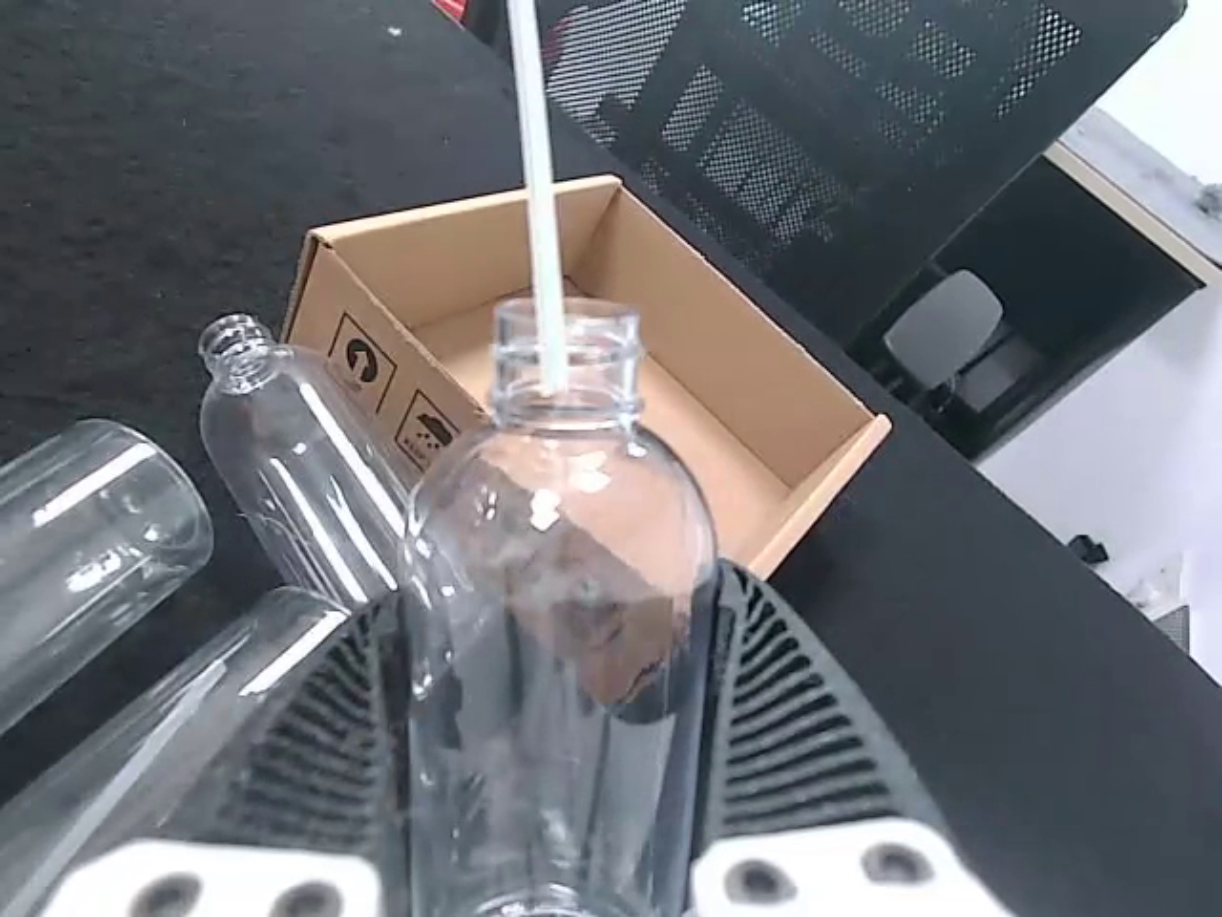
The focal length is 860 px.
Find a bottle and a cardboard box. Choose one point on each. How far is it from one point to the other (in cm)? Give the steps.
Bottle: at (562, 530), depth ≈ 10.6 cm
Cardboard box: at (401, 344), depth ≈ 24.4 cm
Difference across the image ≈ 6.5 cm
Depth difference = 24.4 − 10.6 = 13.8 cm
Distance = √(difference across the image² + depth difference²) = √(6.5² + 13.8²) = 15.3 cm
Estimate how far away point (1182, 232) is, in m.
1.15
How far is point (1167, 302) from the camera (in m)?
1.26
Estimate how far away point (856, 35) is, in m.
0.55
